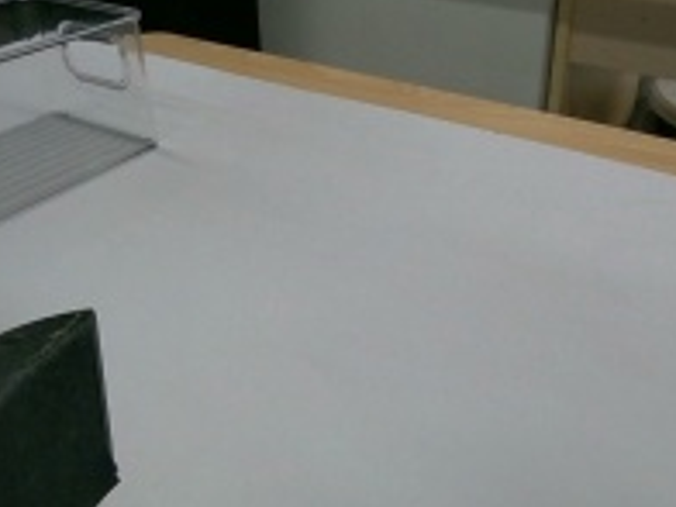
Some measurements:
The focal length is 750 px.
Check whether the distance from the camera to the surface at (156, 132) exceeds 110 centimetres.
Nope.
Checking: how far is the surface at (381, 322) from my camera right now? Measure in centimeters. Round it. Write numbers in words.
Twenty-nine centimetres.
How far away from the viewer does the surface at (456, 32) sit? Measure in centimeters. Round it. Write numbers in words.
One hundred fifty-six centimetres.
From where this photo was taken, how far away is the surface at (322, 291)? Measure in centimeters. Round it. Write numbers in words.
Thirty-one centimetres.
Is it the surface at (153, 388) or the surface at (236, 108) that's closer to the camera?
The surface at (153, 388).
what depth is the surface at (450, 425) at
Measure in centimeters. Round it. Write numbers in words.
Twenty-four centimetres.
